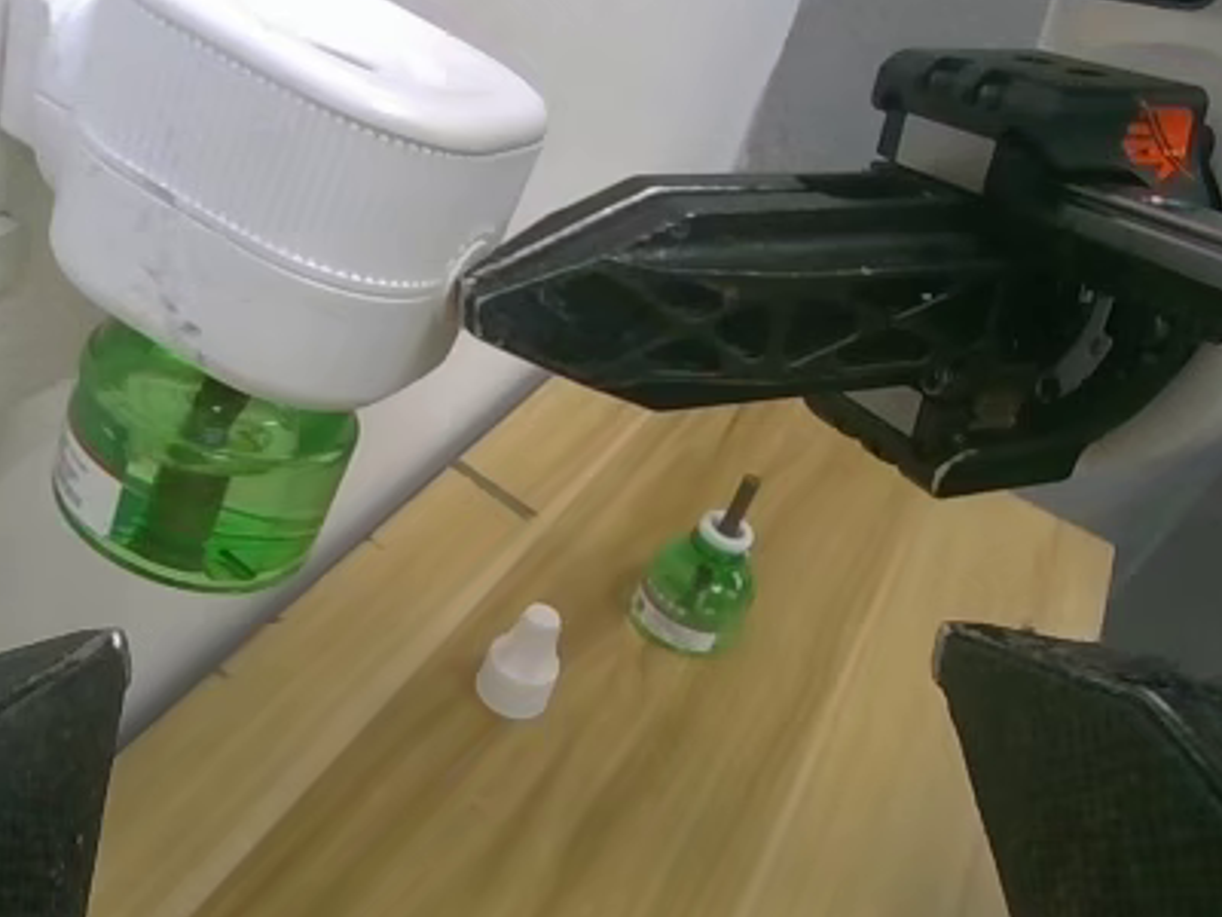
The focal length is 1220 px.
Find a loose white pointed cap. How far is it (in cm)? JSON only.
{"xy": [520, 661], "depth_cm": 41.9}
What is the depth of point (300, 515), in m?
0.17
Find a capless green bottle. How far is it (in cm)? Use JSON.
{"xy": [701, 585], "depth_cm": 46.5}
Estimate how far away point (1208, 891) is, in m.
0.07
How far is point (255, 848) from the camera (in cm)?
36.2
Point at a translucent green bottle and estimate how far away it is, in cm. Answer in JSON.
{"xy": [206, 456], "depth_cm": 15.5}
